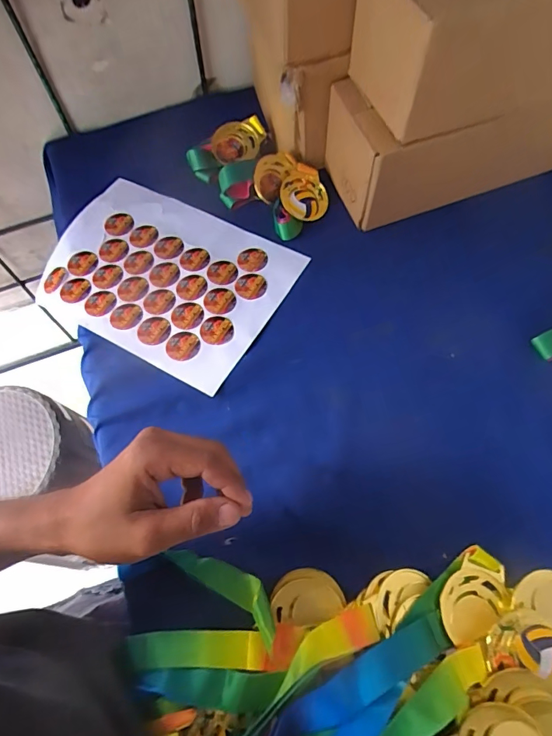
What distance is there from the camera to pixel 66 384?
1.433m

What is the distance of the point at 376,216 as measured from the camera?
20.25 inches

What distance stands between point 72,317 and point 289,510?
756 millimetres

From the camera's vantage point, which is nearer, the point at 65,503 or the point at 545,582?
the point at 65,503

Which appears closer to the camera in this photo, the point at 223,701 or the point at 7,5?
the point at 223,701

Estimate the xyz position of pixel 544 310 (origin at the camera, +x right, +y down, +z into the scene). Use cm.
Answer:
(28.7, -6.1, 45.4)

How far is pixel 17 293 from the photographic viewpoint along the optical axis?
85.9 centimetres

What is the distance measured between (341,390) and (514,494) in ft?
0.611

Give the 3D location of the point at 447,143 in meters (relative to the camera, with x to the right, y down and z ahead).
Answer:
(0.179, -0.234, 0.444)

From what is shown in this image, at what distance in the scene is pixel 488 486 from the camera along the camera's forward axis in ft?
1.310

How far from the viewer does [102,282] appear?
0.511m

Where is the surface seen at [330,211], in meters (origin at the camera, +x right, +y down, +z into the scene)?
(0.070, -0.202, 0.550)

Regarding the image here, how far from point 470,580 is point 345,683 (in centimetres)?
13.0

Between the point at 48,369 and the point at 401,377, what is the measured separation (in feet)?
4.257

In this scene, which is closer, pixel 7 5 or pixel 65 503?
pixel 65 503

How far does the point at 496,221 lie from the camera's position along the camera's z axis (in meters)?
0.512

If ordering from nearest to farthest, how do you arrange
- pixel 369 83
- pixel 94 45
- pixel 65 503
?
pixel 65 503
pixel 369 83
pixel 94 45

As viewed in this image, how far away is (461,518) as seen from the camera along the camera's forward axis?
386 millimetres

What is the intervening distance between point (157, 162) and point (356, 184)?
0.316 metres

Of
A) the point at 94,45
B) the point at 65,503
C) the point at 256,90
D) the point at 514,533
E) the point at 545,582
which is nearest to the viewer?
the point at 65,503

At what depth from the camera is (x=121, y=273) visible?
519mm

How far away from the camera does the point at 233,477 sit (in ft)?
0.929

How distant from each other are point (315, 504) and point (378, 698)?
0.149 metres
